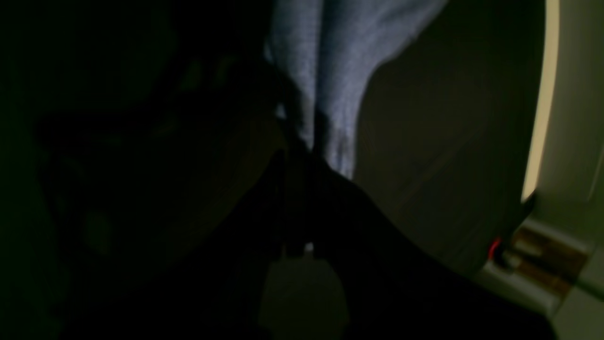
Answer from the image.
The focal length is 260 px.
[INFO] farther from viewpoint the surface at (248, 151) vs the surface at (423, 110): the surface at (423, 110)
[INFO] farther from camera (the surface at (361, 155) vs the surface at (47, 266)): the surface at (361, 155)
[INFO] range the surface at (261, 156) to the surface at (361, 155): 4.3in
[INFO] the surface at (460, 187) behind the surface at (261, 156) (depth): 8.3in
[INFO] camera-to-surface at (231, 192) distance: 7.3in
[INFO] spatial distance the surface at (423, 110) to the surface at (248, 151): 7.7in
